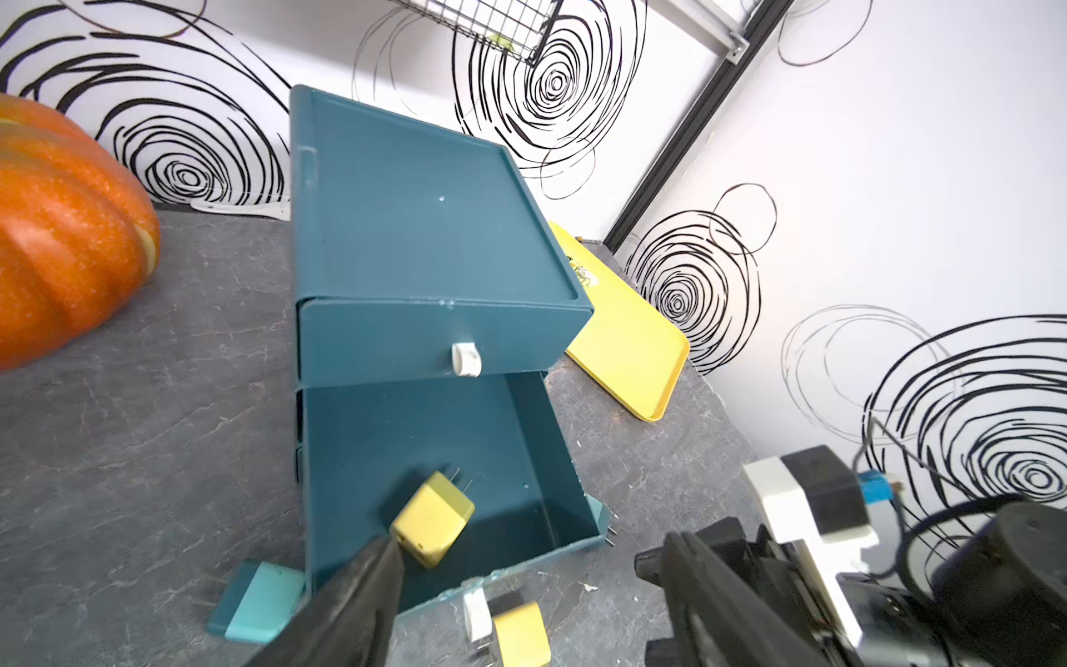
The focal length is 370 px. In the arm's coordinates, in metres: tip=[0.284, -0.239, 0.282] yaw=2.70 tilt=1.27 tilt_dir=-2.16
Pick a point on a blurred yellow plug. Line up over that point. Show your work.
Blurred yellow plug: pixel (432, 518)
Where the gripper would land: (367, 661)
Gap right in the picture: about 0.010 m
Gap up in the picture: about 0.065 m
Picture right, in the arm's axes = (cos(yaw), sin(yaw)) = (cos(2.70), sin(2.70)) = (-0.904, 0.427)
Picture up, in the arm's axes = (-sin(yaw), cos(yaw)) = (-0.427, -0.904)
Move = gap right * picture right + gap up * picture up = 0.010 * (-0.904, 0.427) + 0.065 * (-0.427, -0.904) = (-0.037, -0.054) m
New position = tip + move = (0.284, -0.239) + (-0.037, -0.054) = (0.247, -0.293) m
Length of the move = sqrt((-0.037)^2 + (-0.054)^2) = 0.065 m
Lined up before the move (within 0.02 m)? 0.065 >= 0.02, so no
